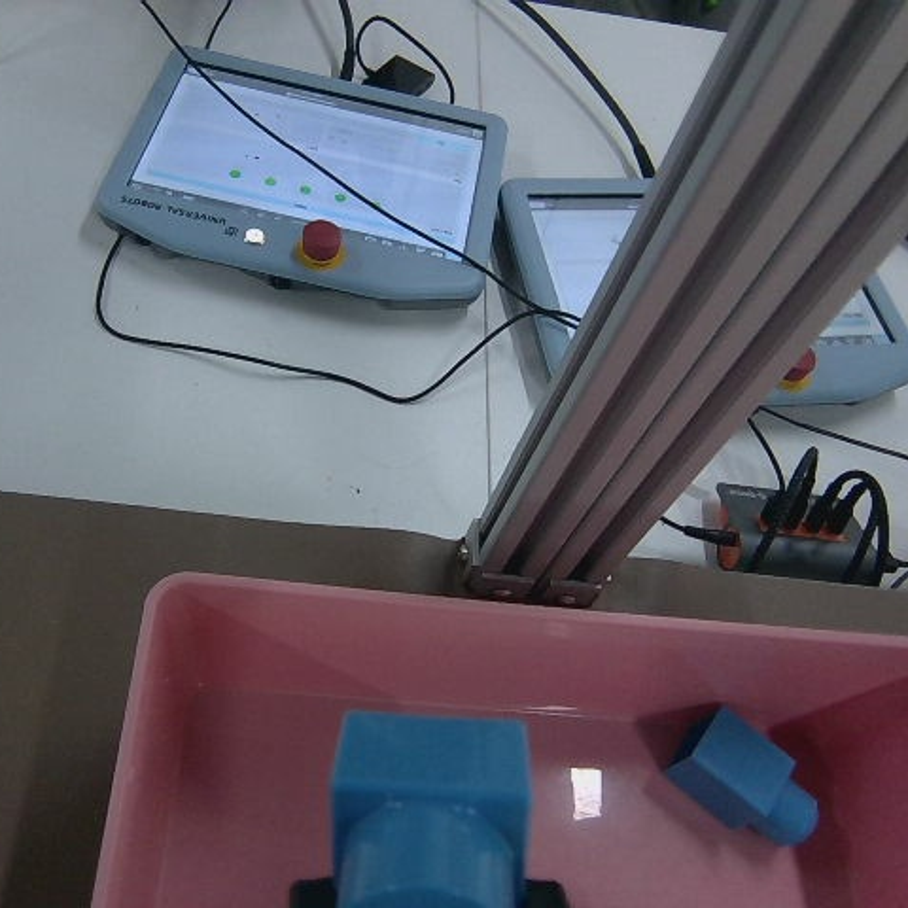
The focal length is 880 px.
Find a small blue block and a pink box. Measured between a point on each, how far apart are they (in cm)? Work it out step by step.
Small blue block: at (733, 770), depth: about 37.8 cm
Pink box: at (248, 666), depth: about 38.1 cm
Offset across the image: about 21.3 cm
Depth offset = 38.1 - 37.8 = 0.3 cm
Straight-line distance = sqrt(offset across the image^2 + depth offset^2) = sqrt(21.3^2 + 0.3^2) = 21.3 cm
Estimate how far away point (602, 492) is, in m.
0.357
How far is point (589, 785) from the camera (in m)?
0.399
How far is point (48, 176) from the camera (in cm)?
71.0
